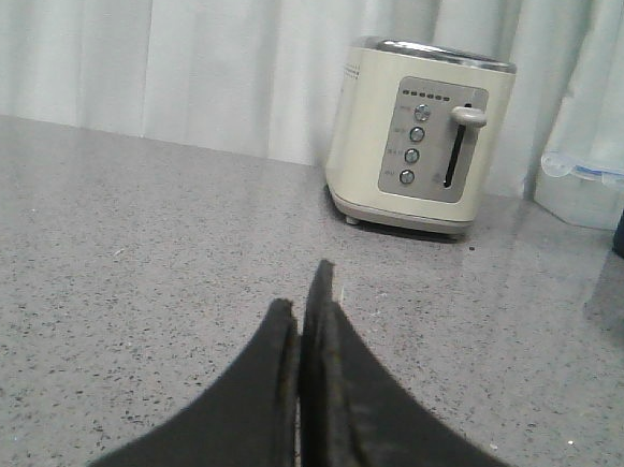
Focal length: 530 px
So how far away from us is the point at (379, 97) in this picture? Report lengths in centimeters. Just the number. 47.9
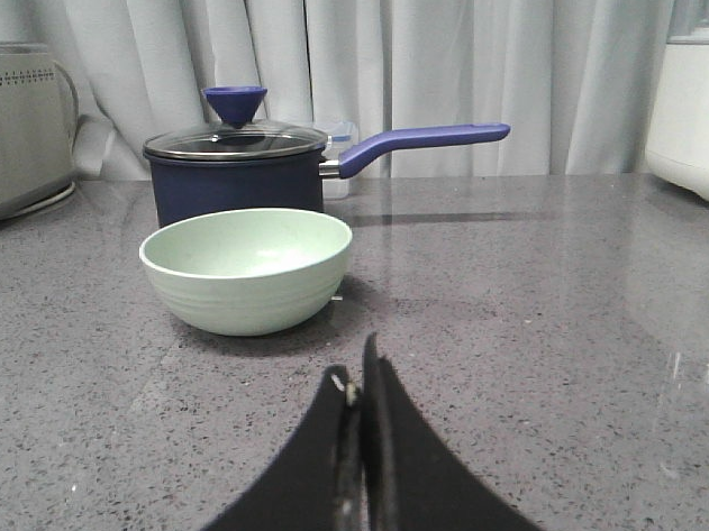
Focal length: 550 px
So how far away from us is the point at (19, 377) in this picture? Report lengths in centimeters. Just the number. 31.4
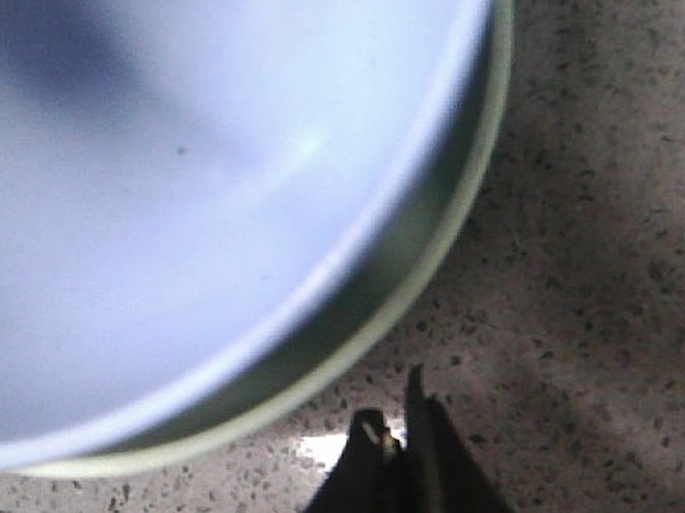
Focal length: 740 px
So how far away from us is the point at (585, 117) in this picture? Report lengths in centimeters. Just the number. 14.8
